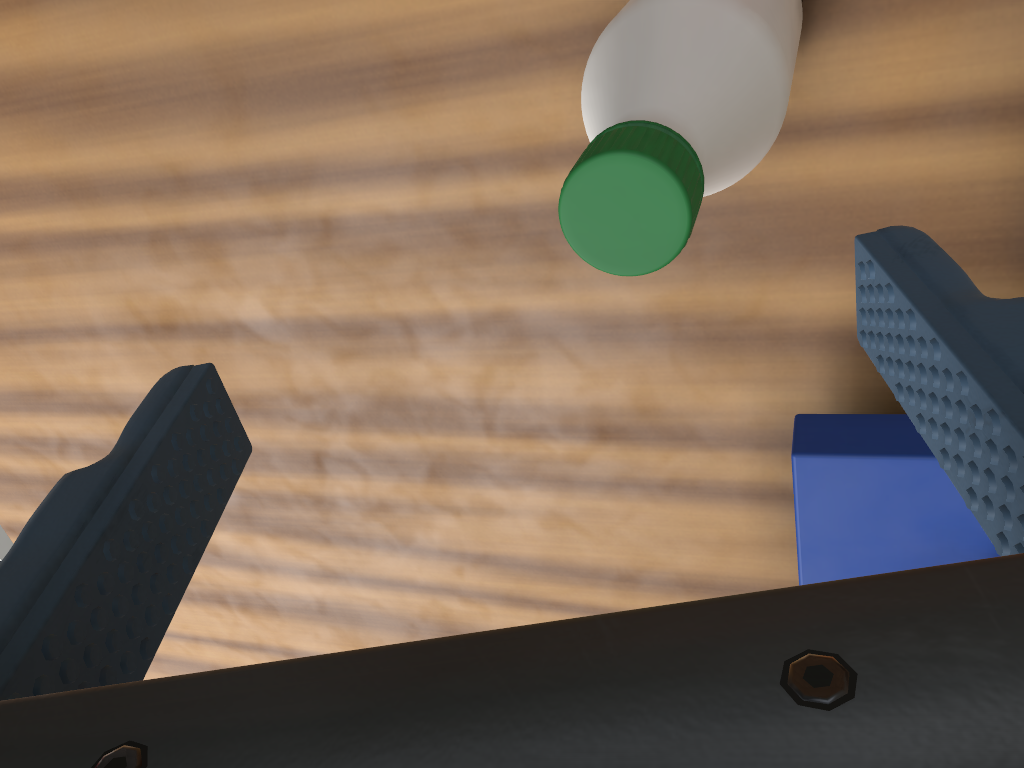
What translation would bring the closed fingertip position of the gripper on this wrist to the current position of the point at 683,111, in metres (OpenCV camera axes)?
(0.038, -0.059, 0.056)

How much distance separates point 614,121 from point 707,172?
0.026 meters

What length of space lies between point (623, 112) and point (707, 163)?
24 mm

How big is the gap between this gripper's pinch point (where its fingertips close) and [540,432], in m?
0.320

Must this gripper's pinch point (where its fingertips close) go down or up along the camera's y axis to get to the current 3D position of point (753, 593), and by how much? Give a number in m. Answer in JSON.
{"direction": "down", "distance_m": 0.022}

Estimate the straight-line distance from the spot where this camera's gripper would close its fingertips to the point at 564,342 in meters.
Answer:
0.281

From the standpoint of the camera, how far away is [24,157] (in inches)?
18.57

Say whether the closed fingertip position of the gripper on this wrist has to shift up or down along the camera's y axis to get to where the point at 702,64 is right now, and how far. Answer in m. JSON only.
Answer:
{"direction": "up", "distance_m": 0.074}

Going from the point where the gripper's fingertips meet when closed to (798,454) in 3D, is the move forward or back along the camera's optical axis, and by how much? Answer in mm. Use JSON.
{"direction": "forward", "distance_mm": 203}

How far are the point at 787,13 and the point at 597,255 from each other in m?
0.130

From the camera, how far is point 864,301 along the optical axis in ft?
0.458

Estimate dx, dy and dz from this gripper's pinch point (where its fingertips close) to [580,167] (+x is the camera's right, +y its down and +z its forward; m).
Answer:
(0.012, -0.040, 0.033)

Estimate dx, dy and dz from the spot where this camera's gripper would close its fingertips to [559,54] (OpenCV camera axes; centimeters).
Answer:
(1.6, -12.8, 20.0)

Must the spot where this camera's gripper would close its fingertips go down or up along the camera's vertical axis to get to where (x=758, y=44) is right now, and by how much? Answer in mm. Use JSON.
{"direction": "up", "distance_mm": 84}

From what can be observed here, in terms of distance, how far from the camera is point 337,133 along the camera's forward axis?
40.5 centimetres

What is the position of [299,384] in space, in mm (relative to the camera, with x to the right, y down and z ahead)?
(-124, 0, 506)

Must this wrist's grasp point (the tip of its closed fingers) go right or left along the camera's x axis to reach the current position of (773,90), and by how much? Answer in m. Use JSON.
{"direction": "right", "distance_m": 0.068}

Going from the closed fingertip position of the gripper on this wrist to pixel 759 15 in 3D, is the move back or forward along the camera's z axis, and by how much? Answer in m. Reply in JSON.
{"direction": "forward", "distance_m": 0.085}

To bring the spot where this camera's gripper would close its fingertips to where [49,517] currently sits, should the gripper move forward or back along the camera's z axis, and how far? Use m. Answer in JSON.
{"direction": "back", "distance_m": 0.032}

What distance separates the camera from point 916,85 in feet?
1.049
